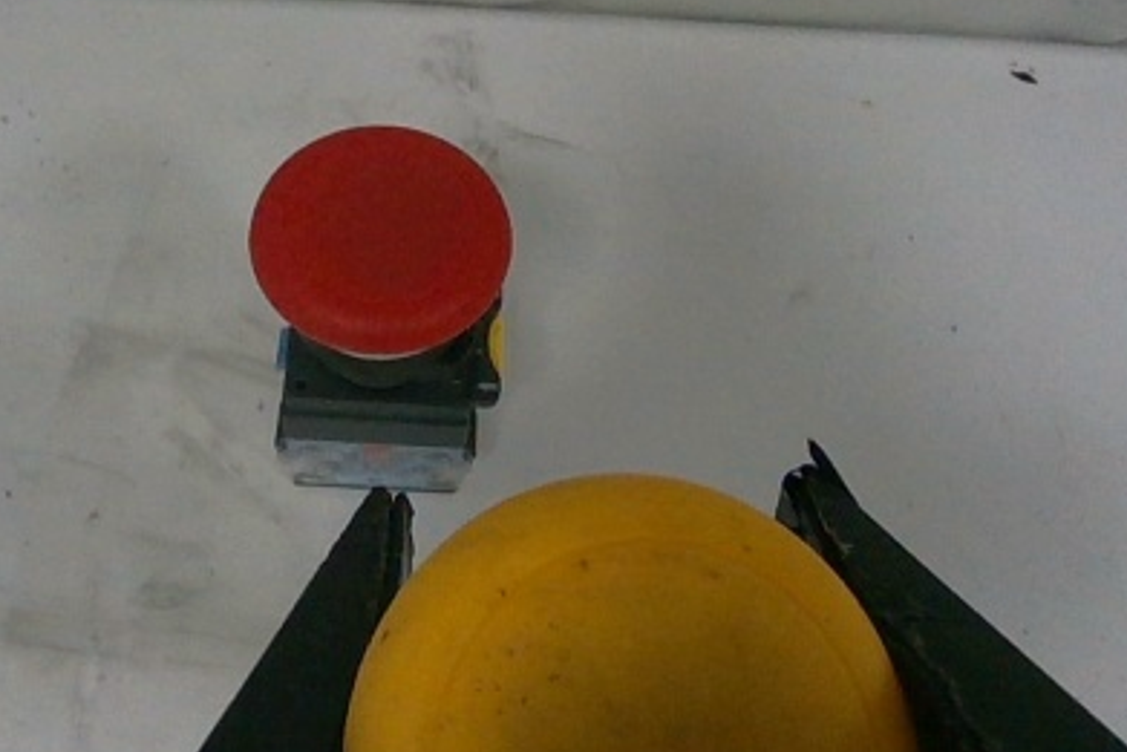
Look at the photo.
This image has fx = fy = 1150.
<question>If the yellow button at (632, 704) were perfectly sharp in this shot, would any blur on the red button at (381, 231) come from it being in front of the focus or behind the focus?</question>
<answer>Behind the focus.</answer>
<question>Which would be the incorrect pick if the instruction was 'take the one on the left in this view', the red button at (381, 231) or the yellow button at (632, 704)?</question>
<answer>The yellow button.</answer>
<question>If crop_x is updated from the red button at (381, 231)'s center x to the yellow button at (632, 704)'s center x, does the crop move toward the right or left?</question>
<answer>Right.</answer>
